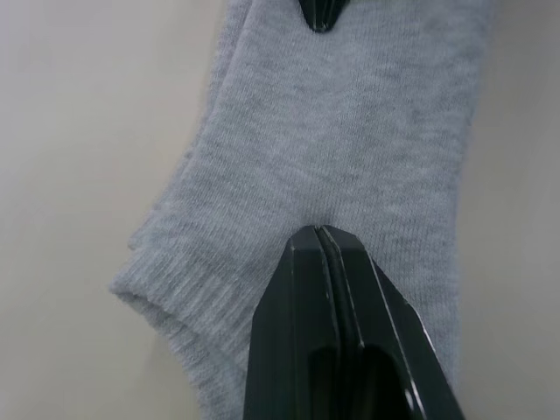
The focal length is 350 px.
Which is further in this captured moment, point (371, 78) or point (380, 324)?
point (371, 78)

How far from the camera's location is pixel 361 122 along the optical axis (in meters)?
0.100

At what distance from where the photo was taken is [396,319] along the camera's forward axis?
61mm

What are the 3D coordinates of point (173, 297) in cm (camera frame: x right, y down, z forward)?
(-2.6, 2.1, 8.3)

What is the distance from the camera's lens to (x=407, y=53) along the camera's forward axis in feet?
0.346

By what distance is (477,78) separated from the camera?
0.100m

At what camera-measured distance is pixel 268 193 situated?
9.7 centimetres

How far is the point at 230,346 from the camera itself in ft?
0.266

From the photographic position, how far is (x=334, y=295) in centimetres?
6.5

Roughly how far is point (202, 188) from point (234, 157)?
13mm

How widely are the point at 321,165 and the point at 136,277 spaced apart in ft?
0.188

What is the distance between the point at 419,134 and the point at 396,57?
1.04 inches

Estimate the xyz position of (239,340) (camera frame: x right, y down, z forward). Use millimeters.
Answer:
(-10, 31, 82)

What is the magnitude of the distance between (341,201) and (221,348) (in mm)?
49

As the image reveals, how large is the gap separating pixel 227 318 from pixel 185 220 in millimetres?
28

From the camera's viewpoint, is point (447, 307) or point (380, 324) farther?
point (447, 307)

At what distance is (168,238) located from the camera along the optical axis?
0.089 meters

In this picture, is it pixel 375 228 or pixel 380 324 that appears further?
pixel 375 228

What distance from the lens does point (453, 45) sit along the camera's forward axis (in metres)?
0.104

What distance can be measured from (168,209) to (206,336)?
0.035 meters

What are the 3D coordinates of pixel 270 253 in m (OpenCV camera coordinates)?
(-0.002, 0.012, 0.091)
